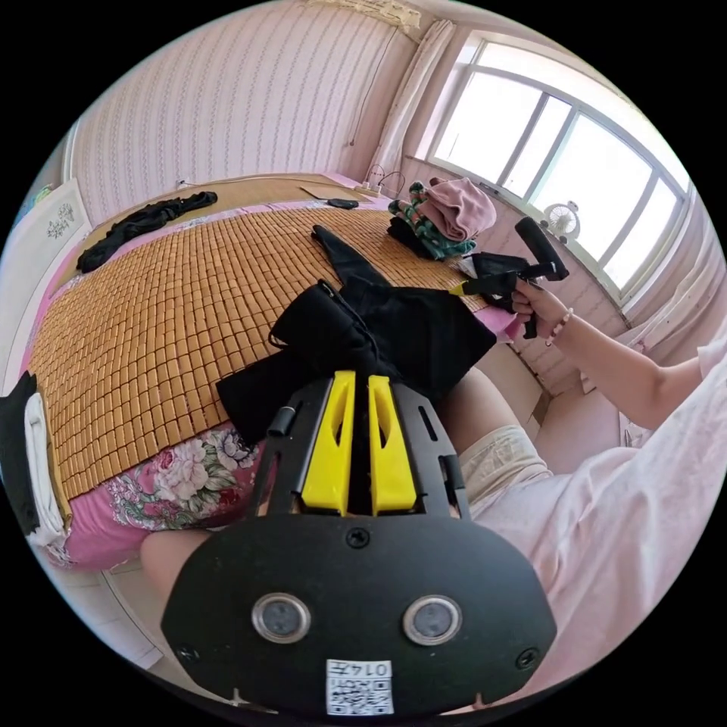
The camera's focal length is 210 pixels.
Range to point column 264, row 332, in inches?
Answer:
16
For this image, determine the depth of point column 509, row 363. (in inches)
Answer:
59
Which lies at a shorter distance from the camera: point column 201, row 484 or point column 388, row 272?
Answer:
point column 201, row 484
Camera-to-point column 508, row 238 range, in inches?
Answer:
47
